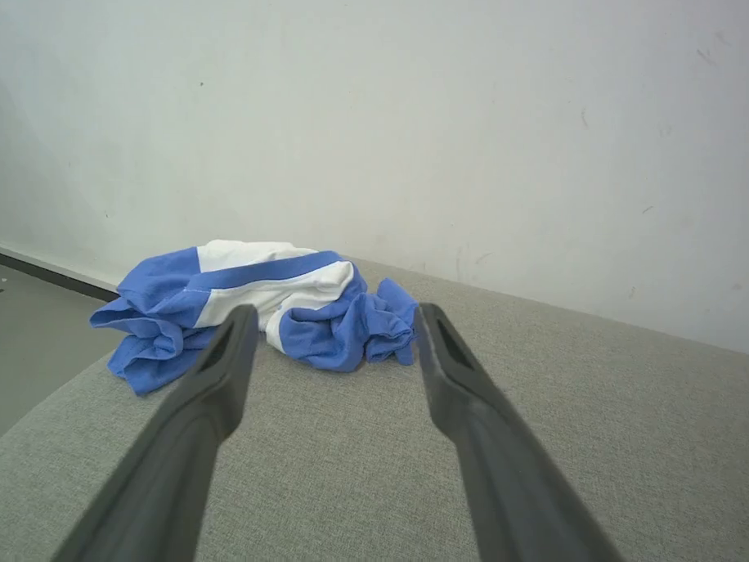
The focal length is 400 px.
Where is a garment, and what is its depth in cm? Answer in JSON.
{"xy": [329, 323], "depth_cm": 36.8}
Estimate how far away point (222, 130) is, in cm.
75.9
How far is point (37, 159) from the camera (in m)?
0.982
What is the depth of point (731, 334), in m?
0.585
